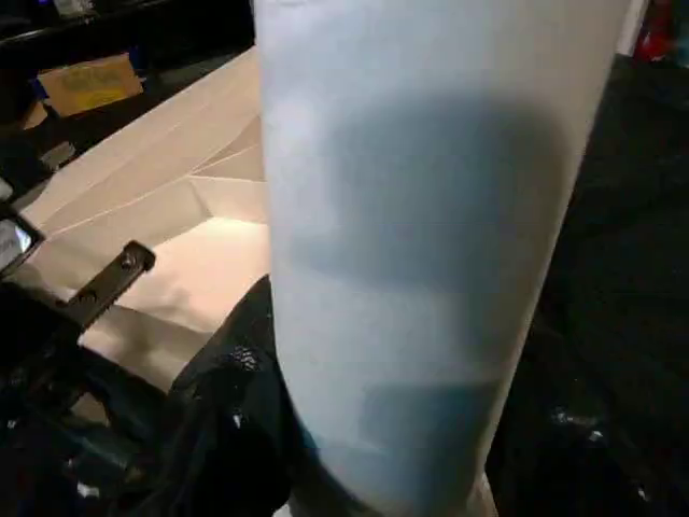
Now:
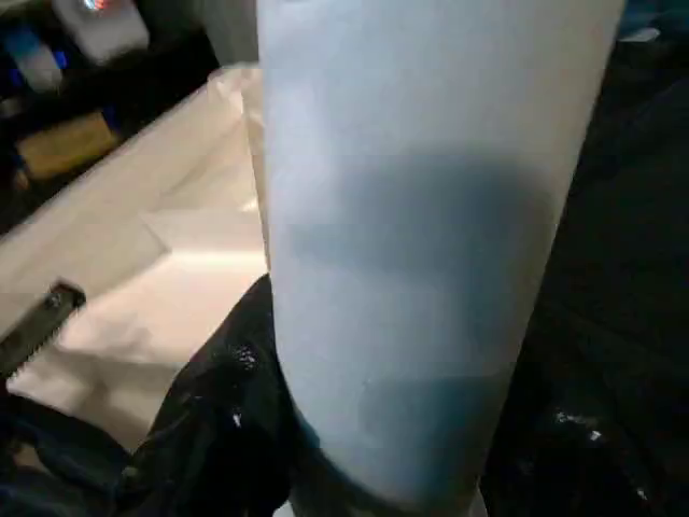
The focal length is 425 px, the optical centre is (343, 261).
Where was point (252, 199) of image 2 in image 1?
hidden
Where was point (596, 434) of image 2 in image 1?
on the gripper
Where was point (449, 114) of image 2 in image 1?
out of view
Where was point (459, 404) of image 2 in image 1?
on the gripper
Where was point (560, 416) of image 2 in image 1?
on the gripper
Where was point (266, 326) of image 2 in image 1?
on the gripper
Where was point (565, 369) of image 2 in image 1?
on the gripper
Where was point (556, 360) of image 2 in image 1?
on the gripper
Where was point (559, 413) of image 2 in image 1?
on the gripper
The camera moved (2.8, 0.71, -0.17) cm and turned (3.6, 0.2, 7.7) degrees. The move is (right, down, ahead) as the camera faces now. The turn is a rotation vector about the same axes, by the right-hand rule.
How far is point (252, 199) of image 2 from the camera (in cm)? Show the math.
In image 1: hidden, so can't triangulate
Depth by eye ≈ 32.6 cm
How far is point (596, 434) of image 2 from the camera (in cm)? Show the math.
In image 1: it moves with the camera, so can't triangulate
Depth by eye ≈ 5.8 cm
